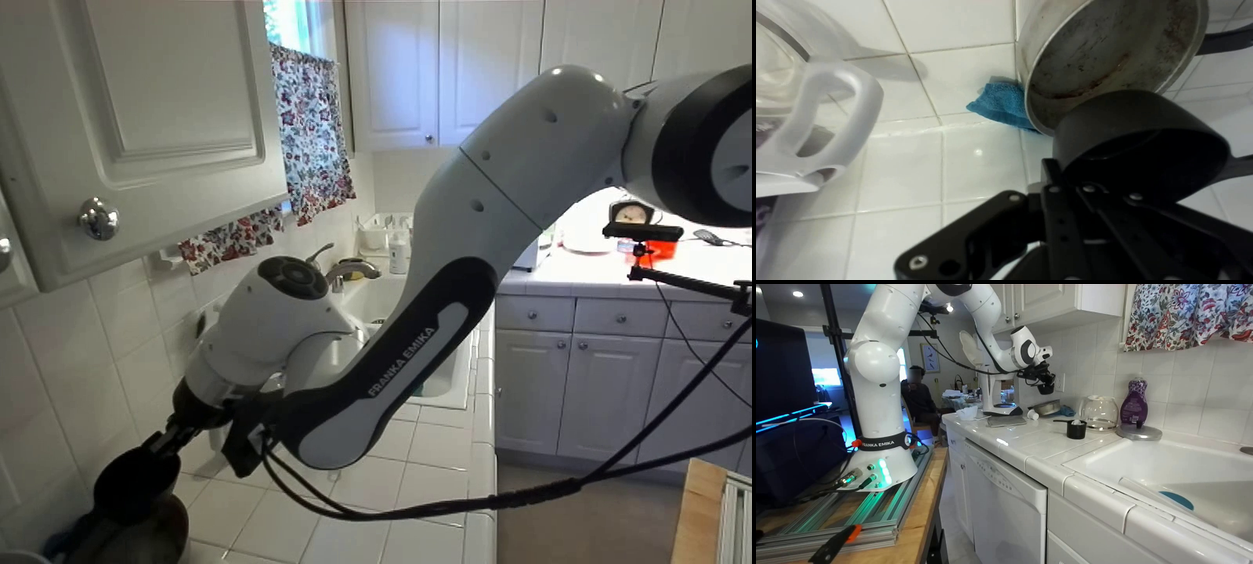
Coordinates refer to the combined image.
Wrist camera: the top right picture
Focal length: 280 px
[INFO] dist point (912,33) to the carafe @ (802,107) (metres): 0.116
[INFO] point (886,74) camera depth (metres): 0.320
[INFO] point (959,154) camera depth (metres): 0.399
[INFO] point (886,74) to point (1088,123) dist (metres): 0.252
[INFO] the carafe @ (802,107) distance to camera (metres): 0.237
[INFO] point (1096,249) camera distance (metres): 0.092
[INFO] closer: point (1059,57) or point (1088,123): point (1088,123)
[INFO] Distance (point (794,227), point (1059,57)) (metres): 0.390
